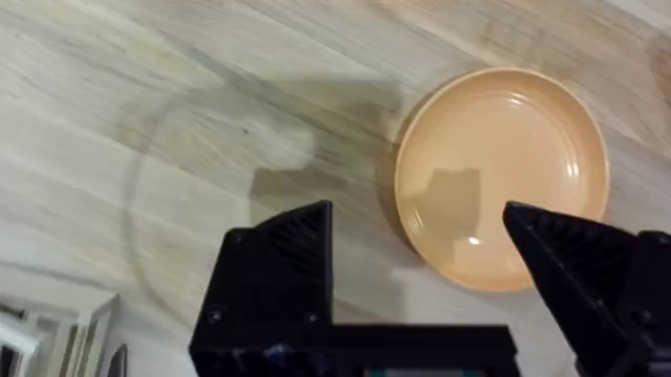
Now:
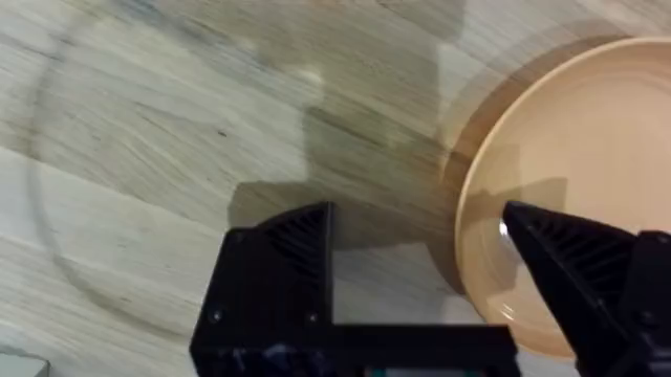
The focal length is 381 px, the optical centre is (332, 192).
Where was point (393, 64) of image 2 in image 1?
[352, 88]
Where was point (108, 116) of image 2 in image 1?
[176, 121]
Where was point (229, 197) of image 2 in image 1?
[250, 175]
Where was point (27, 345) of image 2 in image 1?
[107, 278]
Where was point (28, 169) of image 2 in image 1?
[123, 154]
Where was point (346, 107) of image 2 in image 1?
[324, 115]
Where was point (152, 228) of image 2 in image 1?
[198, 194]
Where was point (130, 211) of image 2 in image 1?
[185, 182]
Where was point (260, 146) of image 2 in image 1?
[270, 139]
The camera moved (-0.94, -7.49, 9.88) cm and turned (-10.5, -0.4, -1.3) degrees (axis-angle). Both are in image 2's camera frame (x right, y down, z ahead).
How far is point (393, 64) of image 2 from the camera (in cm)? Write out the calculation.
Same point in image 1: (352, 88)
Lens distortion: small
Corrected for the turn = (352, 88) rotated by (10.5, 0.4, 1.3) degrees = (360, 9)
Shift in y = 9 - 64 = -55 px
Pixels from centre = 9 - 192 = -183 px
Depth = (focal length * move down - pixels from centre * move ahead) / shift = (381 * (-7.49) - (-183) * 9.88) / (-55) = (-2853.69 - (-1808.04)) / (-55) = -1045.65 / (-55) = 19.0 cm
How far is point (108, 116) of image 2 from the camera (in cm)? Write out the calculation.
Same point in image 1: (176, 121)
Lens distortion: small
Corrected for the turn = (176, 121) rotated by (10.5, 0.4, 1.3) degrees = (173, 42)
Shift in y = 42 - 116 = -74 px
Pixels from centre = 42 - 192 = -150 px
Depth = (focal length * move down - pixels from centre * move ahead) / shift = (381 * (-7.49) - (-150) * 9.88) / (-74) = (-2853.69 - (-1482)) / (-74) = -1371.69 / (-74) = 18.5 cm
